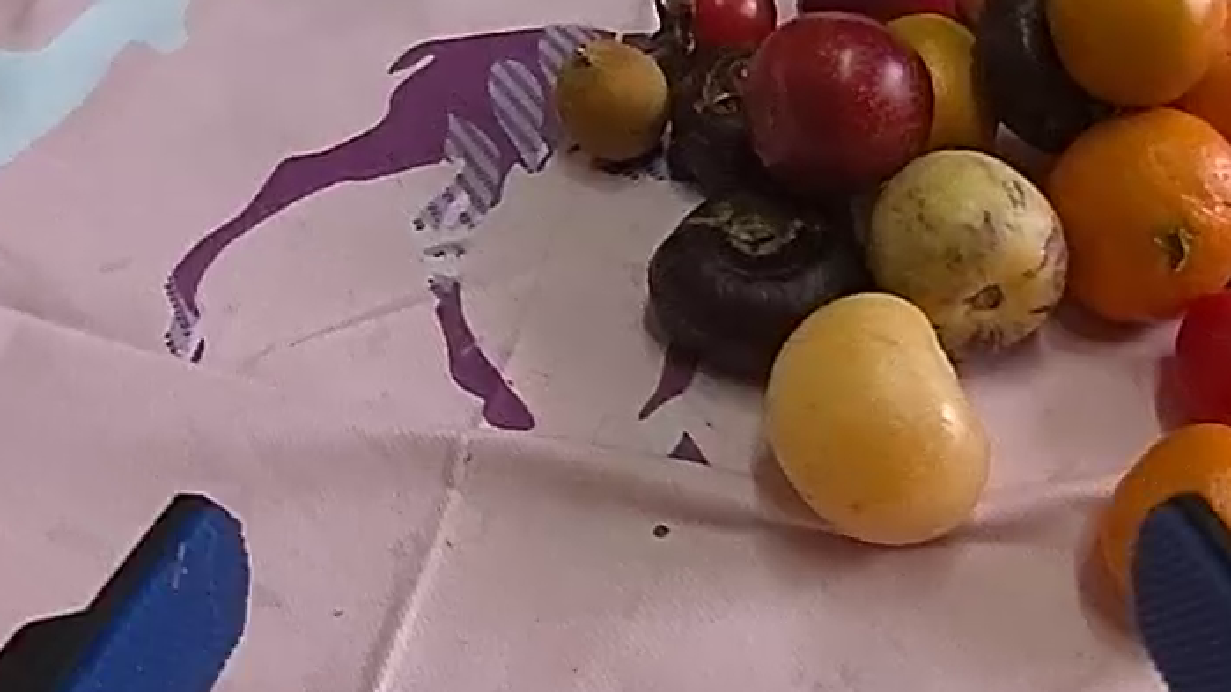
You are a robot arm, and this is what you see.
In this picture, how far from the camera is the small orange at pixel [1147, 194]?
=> about 20.2 centimeters
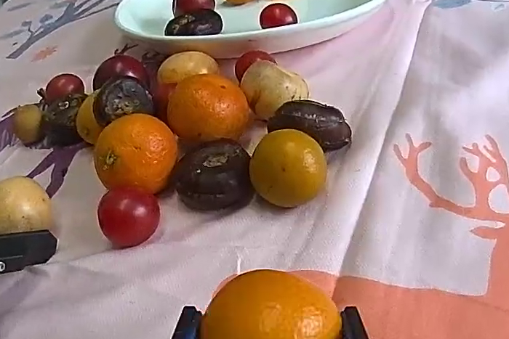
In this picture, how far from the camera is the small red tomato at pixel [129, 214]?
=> about 20.3 centimeters
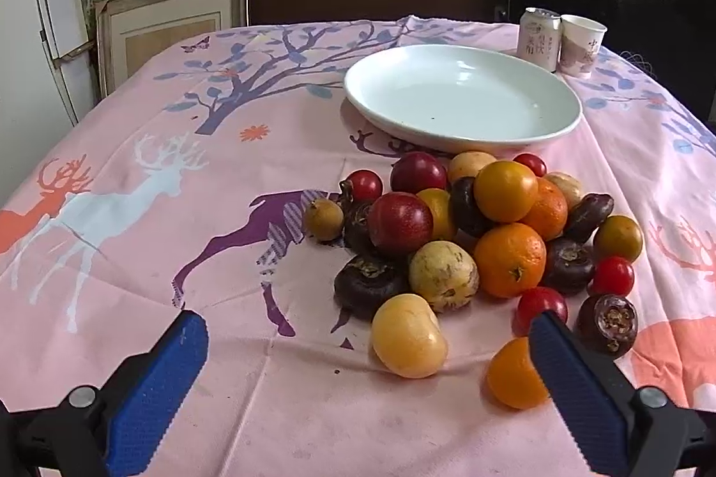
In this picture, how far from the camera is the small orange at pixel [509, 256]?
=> about 21.2 centimeters
